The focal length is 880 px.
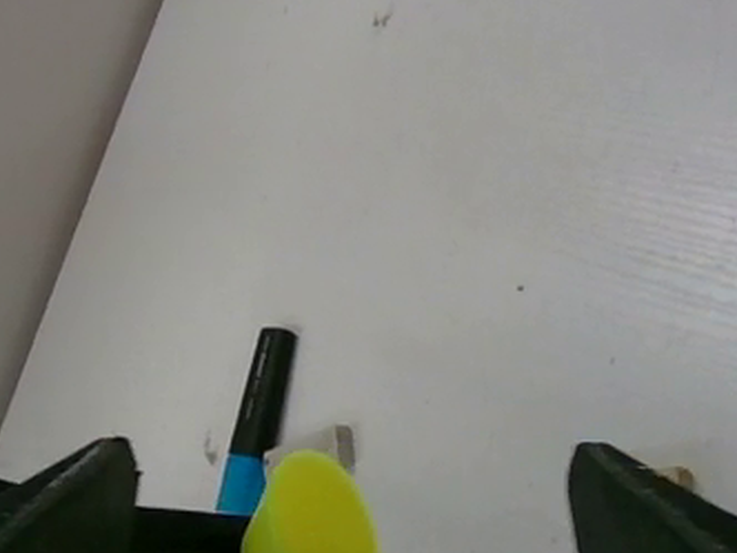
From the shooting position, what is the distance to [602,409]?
34.3 centimetres

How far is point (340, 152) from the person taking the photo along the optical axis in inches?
19.91

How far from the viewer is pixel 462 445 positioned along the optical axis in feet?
1.26

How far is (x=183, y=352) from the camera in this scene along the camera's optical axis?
0.56m

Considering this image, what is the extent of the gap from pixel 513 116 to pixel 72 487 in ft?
1.12

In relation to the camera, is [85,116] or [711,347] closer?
[711,347]

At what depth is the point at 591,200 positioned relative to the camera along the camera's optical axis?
1.237 feet

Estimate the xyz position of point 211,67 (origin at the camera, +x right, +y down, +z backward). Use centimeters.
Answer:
(-11.3, -15.0, -64.1)

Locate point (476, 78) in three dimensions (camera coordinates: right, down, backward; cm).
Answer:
(5.4, -9.9, -44.9)

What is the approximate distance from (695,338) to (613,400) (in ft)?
0.13

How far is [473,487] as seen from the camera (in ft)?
1.22

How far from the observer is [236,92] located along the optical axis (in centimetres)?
60.5

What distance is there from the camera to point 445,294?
41.8 cm

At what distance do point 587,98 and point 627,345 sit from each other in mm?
117

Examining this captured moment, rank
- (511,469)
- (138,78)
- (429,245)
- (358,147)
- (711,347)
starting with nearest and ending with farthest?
(711,347)
(511,469)
(429,245)
(358,147)
(138,78)

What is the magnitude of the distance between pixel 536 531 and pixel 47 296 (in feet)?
1.74

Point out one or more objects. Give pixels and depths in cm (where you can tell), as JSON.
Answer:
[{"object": "small eraser", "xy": [338, 445]}, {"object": "blue-banded highlighter", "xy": [249, 416], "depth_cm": 46.9}]

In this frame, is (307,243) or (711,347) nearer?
(711,347)
